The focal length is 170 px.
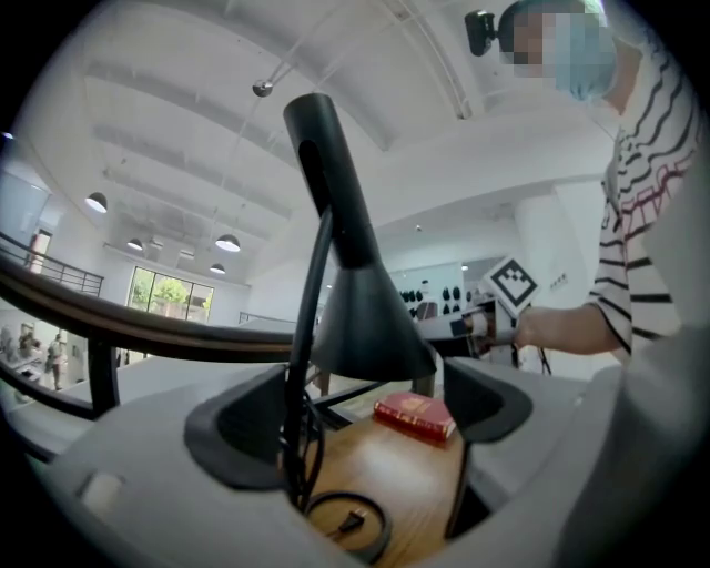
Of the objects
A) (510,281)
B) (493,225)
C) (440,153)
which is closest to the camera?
(510,281)

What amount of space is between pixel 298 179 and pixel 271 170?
69.2cm

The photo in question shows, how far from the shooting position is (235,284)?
20.673 ft

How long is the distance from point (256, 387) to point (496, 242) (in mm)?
4439

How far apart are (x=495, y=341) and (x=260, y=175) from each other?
486.9 centimetres

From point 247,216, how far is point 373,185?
13.352ft

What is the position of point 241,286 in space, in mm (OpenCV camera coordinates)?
(-5357, 249, 6426)

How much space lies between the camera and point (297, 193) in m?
3.971

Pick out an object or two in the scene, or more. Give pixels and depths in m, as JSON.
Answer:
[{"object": "thin stem", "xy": [300, 364], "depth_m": 0.098}]

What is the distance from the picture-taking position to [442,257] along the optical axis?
12.746 ft

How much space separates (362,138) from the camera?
8.297ft

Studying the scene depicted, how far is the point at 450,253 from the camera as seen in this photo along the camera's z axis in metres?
3.764

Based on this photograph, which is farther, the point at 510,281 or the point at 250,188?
the point at 250,188

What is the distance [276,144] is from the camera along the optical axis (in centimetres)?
267.7

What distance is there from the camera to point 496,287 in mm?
172

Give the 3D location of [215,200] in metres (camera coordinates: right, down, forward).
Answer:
(-4.154, -2.291, 3.547)

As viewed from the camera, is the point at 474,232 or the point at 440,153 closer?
the point at 440,153

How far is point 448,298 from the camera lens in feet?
12.399
